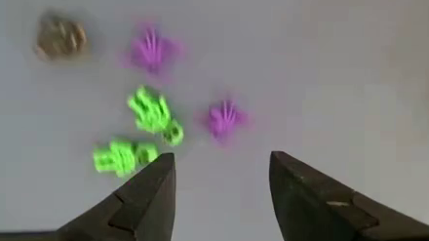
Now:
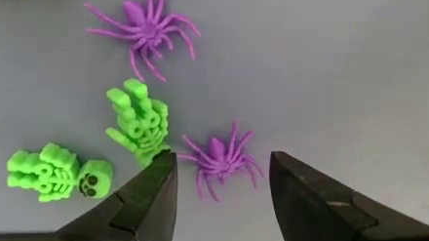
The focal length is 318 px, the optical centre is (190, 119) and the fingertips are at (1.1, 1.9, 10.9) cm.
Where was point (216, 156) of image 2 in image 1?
[217, 119]
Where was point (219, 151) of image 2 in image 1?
[218, 116]
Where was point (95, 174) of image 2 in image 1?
[145, 150]
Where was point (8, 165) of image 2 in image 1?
[94, 158]
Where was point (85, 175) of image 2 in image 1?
[140, 152]
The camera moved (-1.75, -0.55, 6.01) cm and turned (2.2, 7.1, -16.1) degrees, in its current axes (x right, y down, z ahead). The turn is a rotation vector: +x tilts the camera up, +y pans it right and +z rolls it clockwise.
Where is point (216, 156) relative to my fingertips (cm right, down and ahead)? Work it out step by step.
Match in image 1: (217, 119)
Lens distortion: small
Corrected for the turn = (217, 119) rotated by (-2.2, -7.1, 16.1) degrees = (175, 133)
Disparity in x = 175 - 216 = -41 px
Pixels from centre = 175 - 190 = -15 px
Depth = (focal length * move right - pixels from centre * move ahead) / disparity = (318 * (-1.75) - (-15) * 6.01) / (-41) = (-556.5 - (-90.15)) / (-41) = -466.35 / (-41) = 11.4 cm
Right of the camera = (x - centre x) * depth / focal length = (216 - 190) * 11.4 / 318 = 0.9 cm
Down from the camera = (y - centre y) * depth / focal length = (156 - 119) * 11.4 / 318 = 1.3 cm
From the fingertips = (right, down, depth) - fingertips = (0.9, 1.3, 11.4) - (1.1, 1.9, 10.9) = (-0.2, -0.6, 0.5) cm
Between the fingers? maybe
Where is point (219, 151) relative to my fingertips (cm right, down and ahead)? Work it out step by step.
Match in image 1: (218, 116)
Lens distortion: small
Corrected for the turn = (218, 116) rotated by (-2.2, -7.1, 16.1) degrees = (177, 130)
Disparity in x = 177 - 219 = -42 px
Pixels from centre = 177 - 190 = -13 px
Depth = (focal length * move right - pixels from centre * move ahead) / disparity = (318 * (-1.75) - (-13) * 6.01) / (-42) = (-556.5 - (-78.13)) / (-42) = -478.37 / (-42) = 11.4 cm
Right of the camera = (x - centre x) * depth / focal length = (219 - 190) * 11.4 / 318 = 1.0 cm
Down from the camera = (y - centre y) * depth / focal length = (151 - 119) * 11.4 / 318 = 1.1 cm
From the fingertips = (right, down, depth) - fingertips = (1.0, 1.1, 11.4) - (1.1, 1.9, 10.9) = (-0.1, -0.8, 0.5) cm
Between the fingers? maybe
